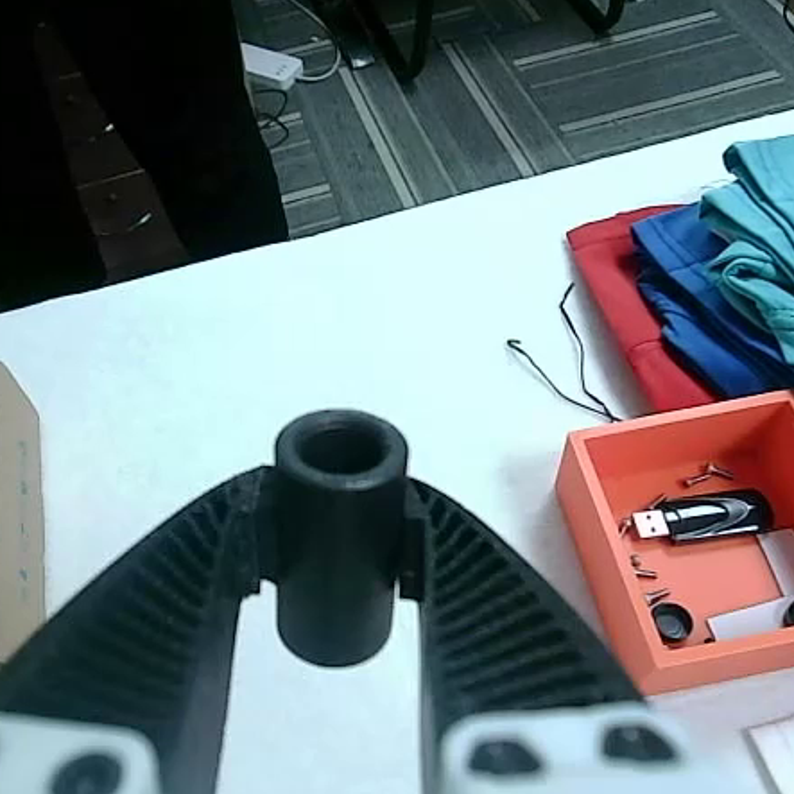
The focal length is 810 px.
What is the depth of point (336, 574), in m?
0.127
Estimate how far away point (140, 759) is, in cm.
7.5
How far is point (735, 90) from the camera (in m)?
1.469
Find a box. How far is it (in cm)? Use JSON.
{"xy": [619, 465], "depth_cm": 36.8}
